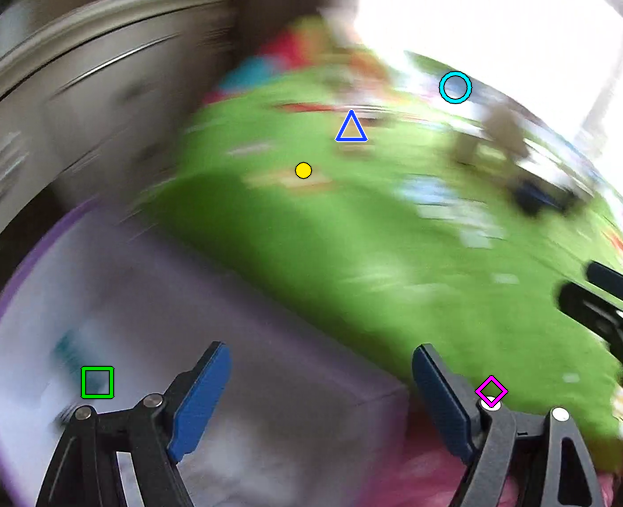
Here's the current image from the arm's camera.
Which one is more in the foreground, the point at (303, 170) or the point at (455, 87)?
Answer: the point at (303, 170)
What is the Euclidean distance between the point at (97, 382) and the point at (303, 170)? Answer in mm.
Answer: 226 millimetres
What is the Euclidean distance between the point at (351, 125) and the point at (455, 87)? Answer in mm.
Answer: 387 millimetres
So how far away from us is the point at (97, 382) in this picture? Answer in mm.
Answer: 133 millimetres
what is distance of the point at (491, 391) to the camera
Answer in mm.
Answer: 132 millimetres
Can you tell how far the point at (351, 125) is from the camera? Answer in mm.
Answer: 298 millimetres
